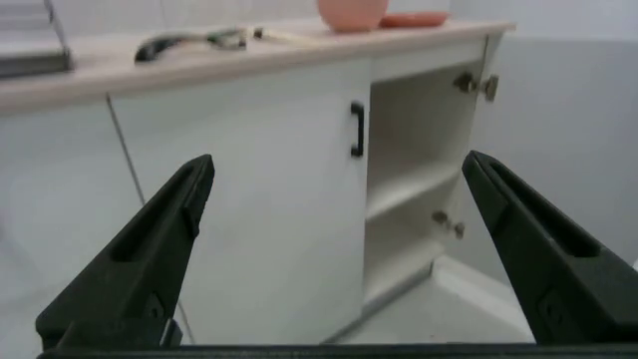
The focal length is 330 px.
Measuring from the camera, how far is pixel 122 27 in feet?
2.682

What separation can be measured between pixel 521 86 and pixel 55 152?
858 mm

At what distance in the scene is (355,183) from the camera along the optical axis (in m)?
0.646

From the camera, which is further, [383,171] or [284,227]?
[383,171]

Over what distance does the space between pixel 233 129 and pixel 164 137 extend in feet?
0.296

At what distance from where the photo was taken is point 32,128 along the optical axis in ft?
1.091

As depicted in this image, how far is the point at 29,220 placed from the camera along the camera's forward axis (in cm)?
36.4

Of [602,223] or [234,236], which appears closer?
[234,236]

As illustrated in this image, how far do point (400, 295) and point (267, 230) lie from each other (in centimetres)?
64.4

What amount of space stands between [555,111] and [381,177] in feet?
1.352

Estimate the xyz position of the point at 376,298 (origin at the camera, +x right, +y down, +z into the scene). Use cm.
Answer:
(15.7, 30.9, 87.8)

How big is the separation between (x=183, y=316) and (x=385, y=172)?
1.987 ft

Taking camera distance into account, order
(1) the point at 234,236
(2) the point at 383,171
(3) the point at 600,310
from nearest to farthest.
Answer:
1. (3) the point at 600,310
2. (1) the point at 234,236
3. (2) the point at 383,171

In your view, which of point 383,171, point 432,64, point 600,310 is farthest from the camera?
point 383,171

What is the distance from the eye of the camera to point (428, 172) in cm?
89.8

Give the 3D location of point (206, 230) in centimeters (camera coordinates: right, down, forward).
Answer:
(-16.7, 7.1, 49.2)

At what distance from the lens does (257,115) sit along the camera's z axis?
47.0cm

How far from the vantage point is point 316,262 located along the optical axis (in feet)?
2.187

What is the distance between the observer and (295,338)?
72.1 centimetres

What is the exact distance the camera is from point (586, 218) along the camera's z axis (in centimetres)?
73.2

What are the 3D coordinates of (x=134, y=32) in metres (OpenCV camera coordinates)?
(-0.470, -0.388, 0.832)

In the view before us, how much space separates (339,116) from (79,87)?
0.361 m
